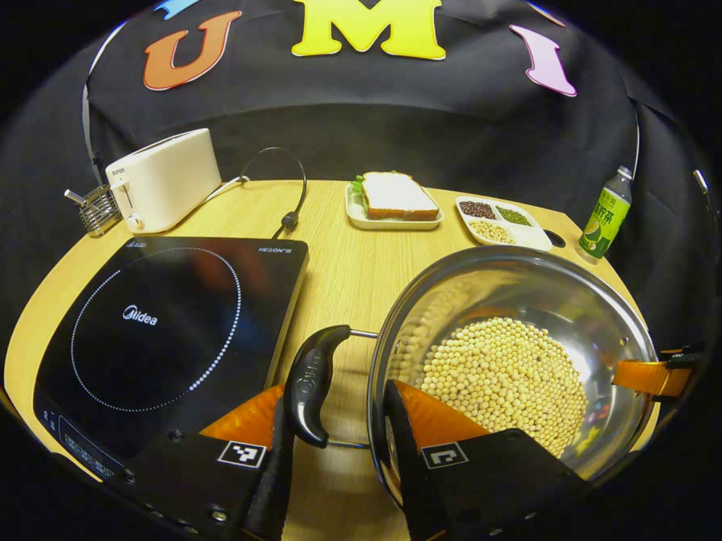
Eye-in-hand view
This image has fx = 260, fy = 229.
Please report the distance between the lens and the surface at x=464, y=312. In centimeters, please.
21.6 cm

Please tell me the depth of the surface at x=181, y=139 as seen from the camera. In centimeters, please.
30.0 cm

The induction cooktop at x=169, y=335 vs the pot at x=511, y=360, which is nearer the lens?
the induction cooktop

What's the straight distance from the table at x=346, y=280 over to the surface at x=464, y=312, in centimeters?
12.7 cm

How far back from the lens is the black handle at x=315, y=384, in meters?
0.117 m

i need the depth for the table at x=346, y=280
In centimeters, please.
27.3 cm

